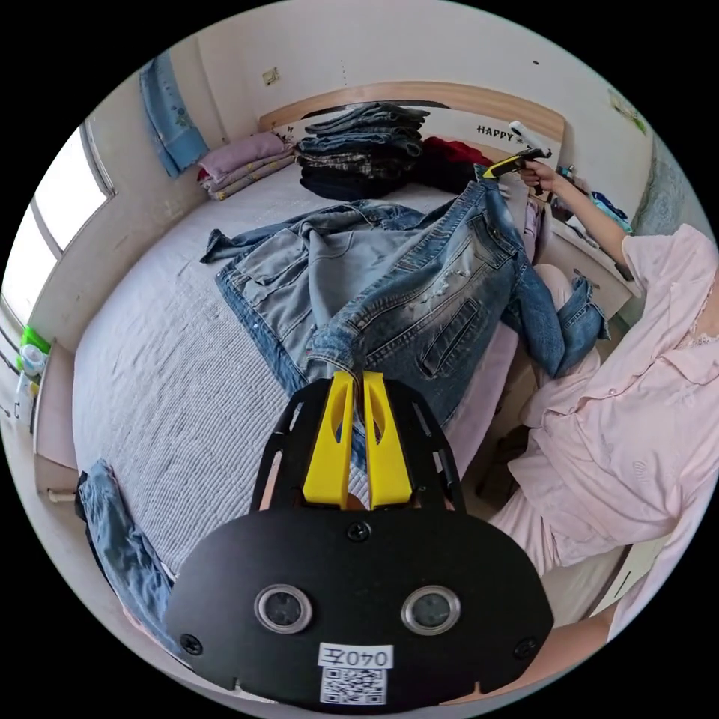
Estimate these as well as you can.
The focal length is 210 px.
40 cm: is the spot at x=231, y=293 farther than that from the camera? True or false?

True.

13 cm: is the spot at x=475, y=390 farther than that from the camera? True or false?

True.

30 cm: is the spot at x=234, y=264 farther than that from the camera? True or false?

True.

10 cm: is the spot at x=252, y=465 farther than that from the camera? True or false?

True.

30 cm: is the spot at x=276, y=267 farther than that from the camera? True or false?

True.

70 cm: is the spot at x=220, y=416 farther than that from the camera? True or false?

False.

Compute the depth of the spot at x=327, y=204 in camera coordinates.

66.2 cm.

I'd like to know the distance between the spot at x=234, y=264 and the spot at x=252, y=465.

57.3 cm.

